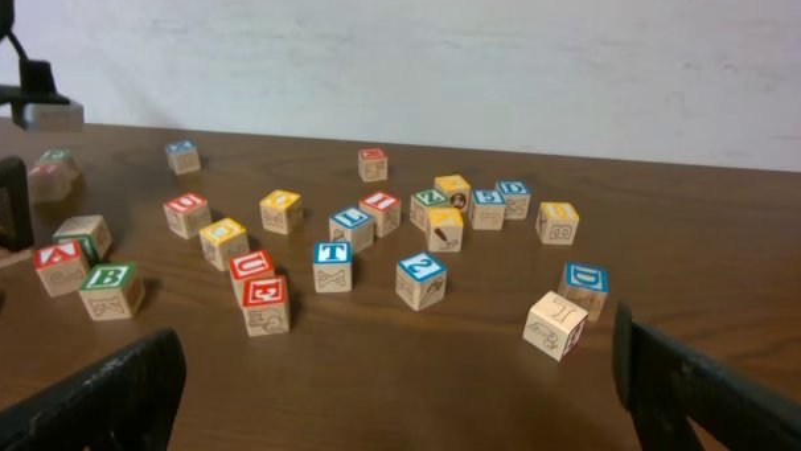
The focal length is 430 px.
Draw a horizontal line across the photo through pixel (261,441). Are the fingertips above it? Yep.
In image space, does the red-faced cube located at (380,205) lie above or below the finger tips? The red-faced cube located at (380,205) appears above the finger tips in the shot.
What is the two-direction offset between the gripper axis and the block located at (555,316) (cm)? Aligning the claw with the block located at (555,316) in the end effector's frame takes 11.1 cm right and 12.0 cm down.
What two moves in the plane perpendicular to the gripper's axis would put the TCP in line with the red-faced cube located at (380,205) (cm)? The sideways and vertical offset from the gripper's axis to the red-faced cube located at (380,205) is 1.7 cm left and 9.6 cm down.
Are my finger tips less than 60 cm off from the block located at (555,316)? yep
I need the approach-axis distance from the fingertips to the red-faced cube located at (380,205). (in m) The red-faced cube located at (380,205) is 0.308 m ahead.
